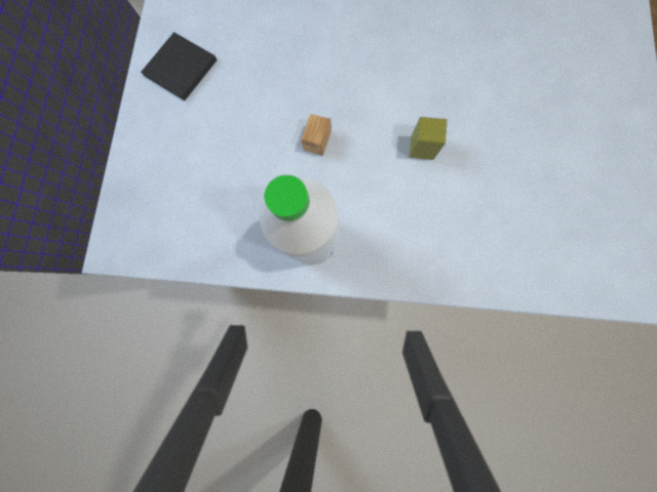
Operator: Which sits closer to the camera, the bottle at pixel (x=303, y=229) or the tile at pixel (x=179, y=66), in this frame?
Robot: bottle
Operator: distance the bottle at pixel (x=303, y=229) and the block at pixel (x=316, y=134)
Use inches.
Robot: 7.2
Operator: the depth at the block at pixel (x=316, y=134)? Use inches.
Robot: 12.7
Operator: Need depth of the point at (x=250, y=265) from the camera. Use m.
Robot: 0.330
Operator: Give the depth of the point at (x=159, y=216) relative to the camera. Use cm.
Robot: 34.8
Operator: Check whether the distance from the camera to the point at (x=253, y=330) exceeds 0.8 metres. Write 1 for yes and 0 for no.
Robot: 1
